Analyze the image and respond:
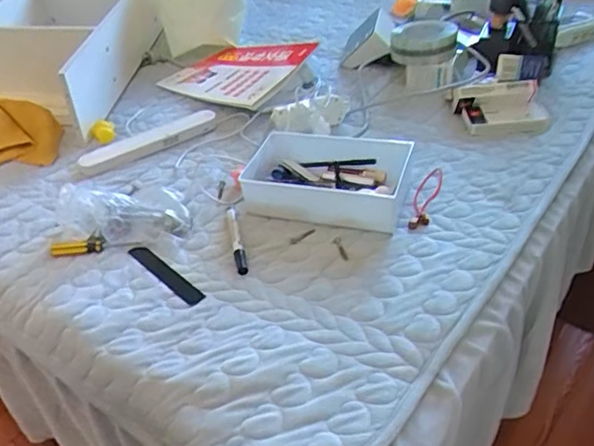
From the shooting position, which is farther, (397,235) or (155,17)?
(155,17)

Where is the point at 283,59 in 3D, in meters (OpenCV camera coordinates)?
(-0.026, -0.324, 1.122)

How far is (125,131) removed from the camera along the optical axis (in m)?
1.017

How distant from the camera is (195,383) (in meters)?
0.585

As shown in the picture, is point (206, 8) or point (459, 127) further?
point (206, 8)

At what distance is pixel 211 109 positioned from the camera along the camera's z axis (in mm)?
1032

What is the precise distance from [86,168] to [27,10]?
0.617m

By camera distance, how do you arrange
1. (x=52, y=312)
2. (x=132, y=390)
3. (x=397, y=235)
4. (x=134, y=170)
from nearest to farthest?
(x=132, y=390)
(x=52, y=312)
(x=397, y=235)
(x=134, y=170)

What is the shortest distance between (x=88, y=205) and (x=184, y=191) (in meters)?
0.161

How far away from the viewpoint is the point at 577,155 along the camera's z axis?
858 mm

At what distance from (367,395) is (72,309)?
36.6 centimetres

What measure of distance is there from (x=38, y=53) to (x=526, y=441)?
1154 millimetres

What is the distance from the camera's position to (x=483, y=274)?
0.679 m

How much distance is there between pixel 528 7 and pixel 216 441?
3.176 feet

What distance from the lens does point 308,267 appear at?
719 millimetres

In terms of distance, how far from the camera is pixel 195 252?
75.7 cm

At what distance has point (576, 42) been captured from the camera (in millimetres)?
1194

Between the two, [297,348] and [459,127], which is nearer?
[297,348]

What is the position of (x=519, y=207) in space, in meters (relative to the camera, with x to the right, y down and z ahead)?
(0.298, -0.021, 0.777)

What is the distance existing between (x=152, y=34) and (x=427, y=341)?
987 millimetres

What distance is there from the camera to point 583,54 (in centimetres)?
116.3

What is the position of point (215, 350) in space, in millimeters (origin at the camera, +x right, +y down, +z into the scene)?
(-89, 140, 616)

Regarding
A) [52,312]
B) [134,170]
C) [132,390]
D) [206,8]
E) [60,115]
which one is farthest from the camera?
[206,8]
